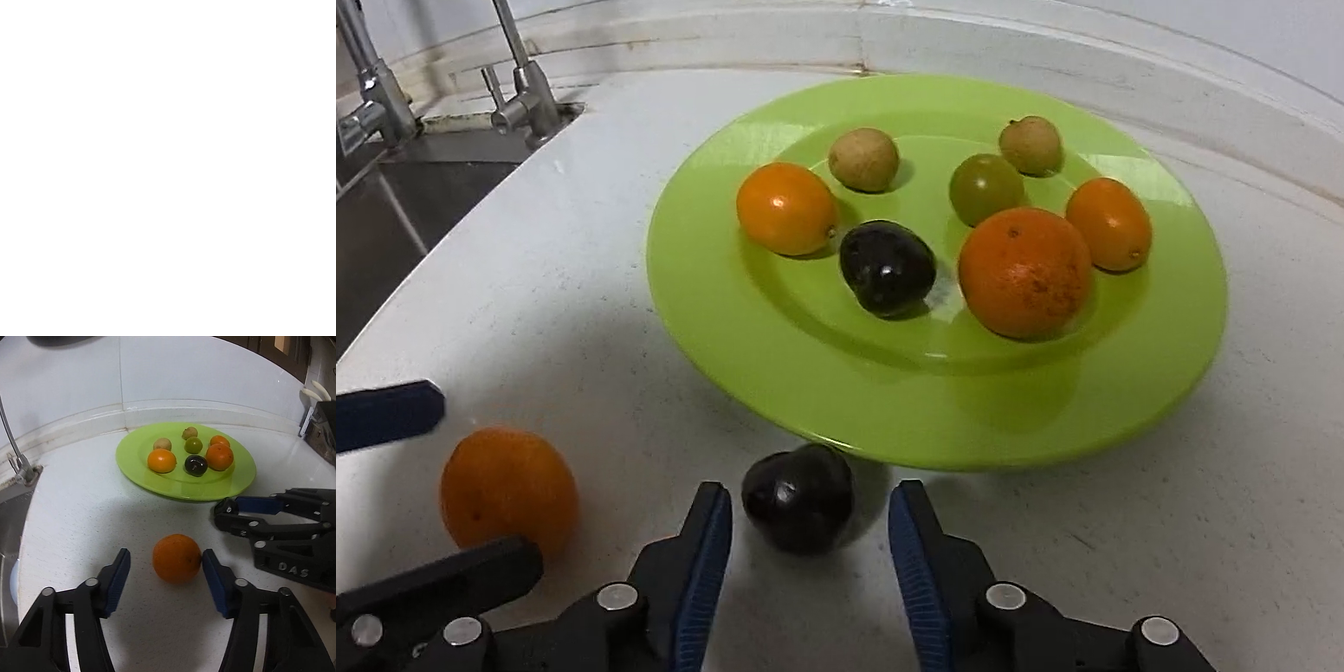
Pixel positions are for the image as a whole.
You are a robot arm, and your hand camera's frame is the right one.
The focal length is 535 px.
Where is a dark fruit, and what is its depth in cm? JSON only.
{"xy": [800, 501], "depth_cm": 11.3}
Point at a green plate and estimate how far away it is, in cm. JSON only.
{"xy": [1133, 425], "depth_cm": 12.0}
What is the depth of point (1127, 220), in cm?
15.4
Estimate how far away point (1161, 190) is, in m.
0.181
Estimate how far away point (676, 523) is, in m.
0.138
